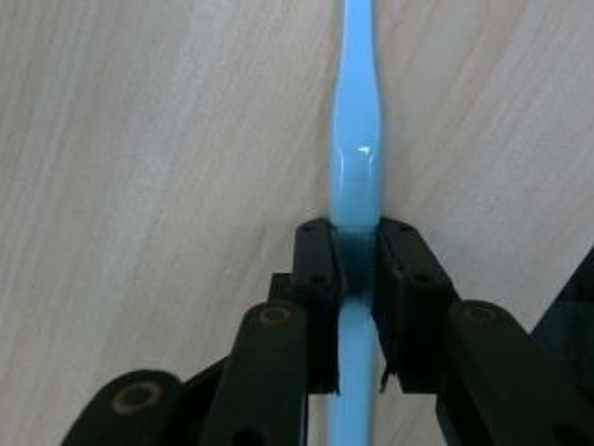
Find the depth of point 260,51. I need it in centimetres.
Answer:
9.5 centimetres
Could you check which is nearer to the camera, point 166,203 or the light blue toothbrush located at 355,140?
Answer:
the light blue toothbrush located at 355,140
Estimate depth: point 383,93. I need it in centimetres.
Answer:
9.1 centimetres
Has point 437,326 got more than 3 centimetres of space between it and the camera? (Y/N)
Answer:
Y
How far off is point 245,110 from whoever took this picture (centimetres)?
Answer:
9.9 centimetres
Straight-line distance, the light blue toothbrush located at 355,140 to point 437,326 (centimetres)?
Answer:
3.9 centimetres
